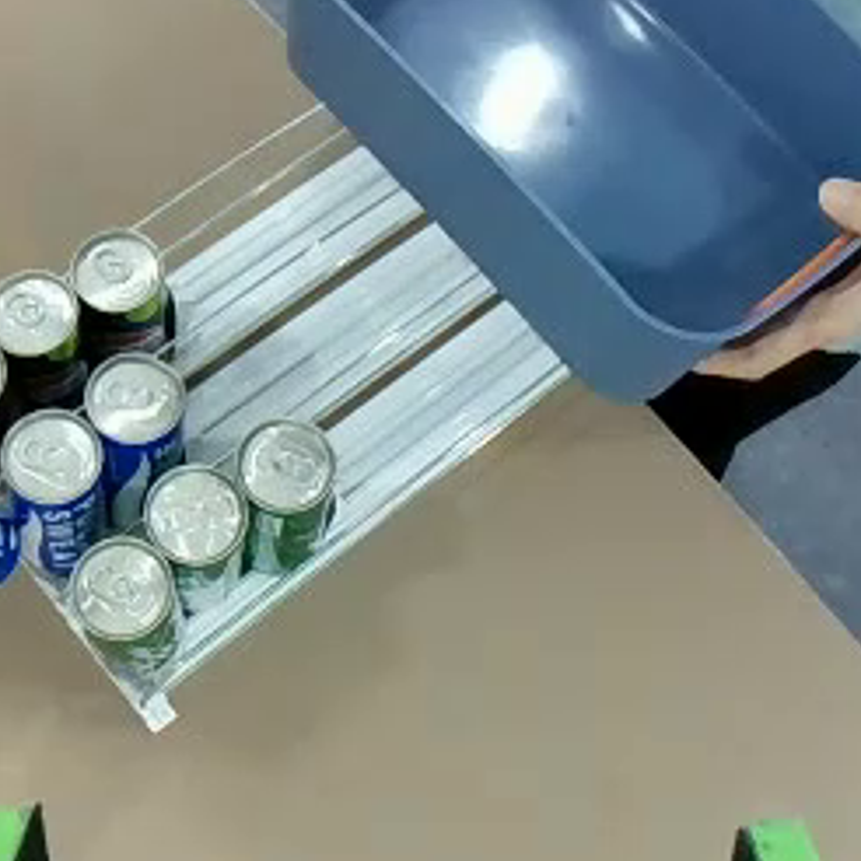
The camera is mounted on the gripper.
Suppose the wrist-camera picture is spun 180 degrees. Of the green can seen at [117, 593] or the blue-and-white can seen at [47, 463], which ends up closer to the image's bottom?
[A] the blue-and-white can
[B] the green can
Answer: A
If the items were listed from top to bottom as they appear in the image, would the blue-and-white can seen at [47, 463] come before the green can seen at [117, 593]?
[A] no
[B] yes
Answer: B
